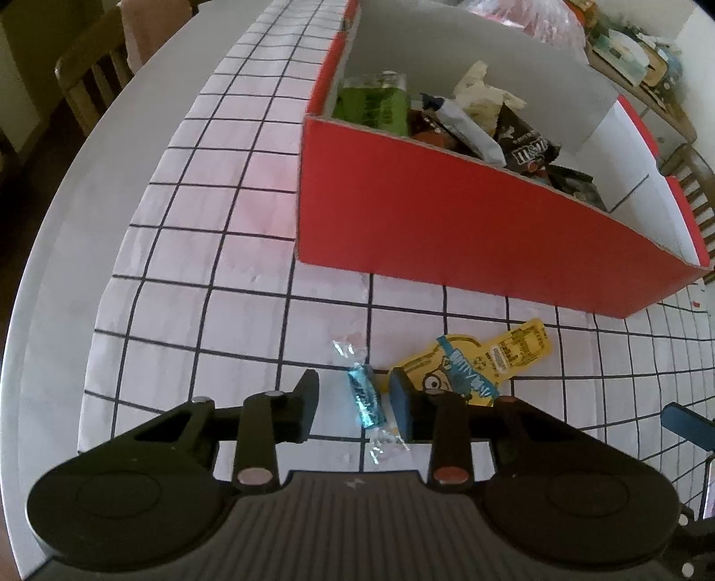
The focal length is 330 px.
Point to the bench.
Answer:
(58,250)

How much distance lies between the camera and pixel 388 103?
182mm

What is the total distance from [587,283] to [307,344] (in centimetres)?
17.7

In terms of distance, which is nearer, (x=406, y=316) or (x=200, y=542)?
(x=200, y=542)

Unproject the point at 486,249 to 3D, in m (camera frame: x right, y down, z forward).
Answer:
(0.066, -0.024, 0.157)

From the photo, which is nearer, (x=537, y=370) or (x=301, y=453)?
(x=301, y=453)

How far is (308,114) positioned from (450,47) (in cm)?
22.6

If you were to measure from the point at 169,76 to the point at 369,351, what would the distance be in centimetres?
35.1

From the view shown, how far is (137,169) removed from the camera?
0.693 feet

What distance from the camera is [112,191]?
0.200 m

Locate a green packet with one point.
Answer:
[373, 104]

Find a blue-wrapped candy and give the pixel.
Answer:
[367,397]

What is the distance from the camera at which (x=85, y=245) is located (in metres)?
0.181

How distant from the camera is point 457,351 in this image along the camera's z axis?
0.183m

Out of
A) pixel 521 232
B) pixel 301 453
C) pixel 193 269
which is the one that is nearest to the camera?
pixel 521 232

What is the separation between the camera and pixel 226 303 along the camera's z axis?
0.601 feet

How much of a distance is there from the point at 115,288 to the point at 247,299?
0.092m

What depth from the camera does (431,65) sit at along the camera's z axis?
0.806 ft

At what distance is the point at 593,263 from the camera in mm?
149

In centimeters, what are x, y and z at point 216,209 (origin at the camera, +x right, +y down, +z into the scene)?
(-9.2, -5.9, 20.6)
